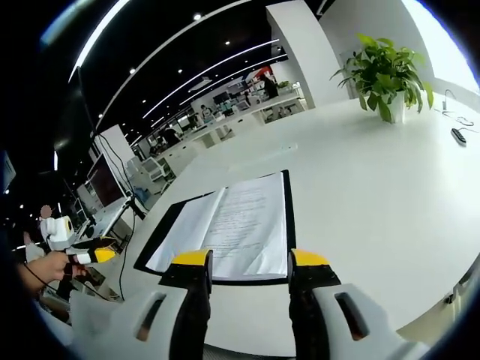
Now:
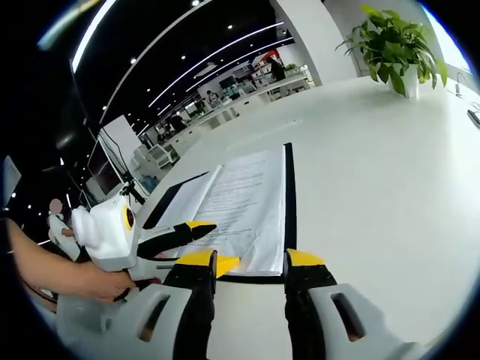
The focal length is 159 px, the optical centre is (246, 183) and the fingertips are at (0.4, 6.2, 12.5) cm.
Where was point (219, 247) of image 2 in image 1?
[232, 258]
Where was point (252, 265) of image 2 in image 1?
[261, 269]
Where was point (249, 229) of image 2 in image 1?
[257, 243]
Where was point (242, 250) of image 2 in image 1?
[252, 259]
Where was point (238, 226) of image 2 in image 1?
[247, 241]
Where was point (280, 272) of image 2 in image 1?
[286, 274]
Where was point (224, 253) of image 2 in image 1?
[237, 262]
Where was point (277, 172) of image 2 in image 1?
[277, 197]
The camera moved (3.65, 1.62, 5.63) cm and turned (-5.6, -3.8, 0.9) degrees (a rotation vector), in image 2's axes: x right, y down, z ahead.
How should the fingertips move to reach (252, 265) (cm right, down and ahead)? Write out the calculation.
Match in image 1: (261, 269)
Lens distortion: too large to triangulate
Estimated depth ≈ 16.5 cm
Right of the camera ≈ 0.8 cm
Down from the camera ≈ 9.4 cm
From the fingertips = (right, down, depth) - fingertips = (0.8, 9.4, 16.5) - (0.4, 6.2, 12.5) = (0.4, 3.2, 4.0) cm
Between the fingers? no
